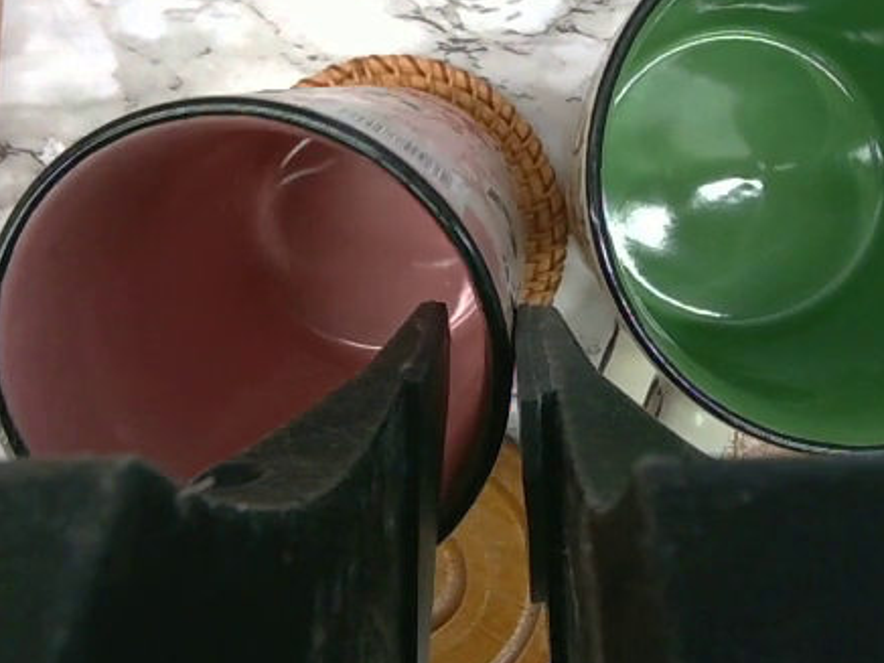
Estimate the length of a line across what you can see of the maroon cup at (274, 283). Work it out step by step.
Real size ~ 7.9 cm
Endpoints: (3, 232), (509, 328)
Size in the image = sqrt((509 - 3)**2 + (328 - 232)**2) = 515 px
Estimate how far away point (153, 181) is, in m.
0.151
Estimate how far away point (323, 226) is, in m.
0.225
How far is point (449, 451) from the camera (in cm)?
13.6
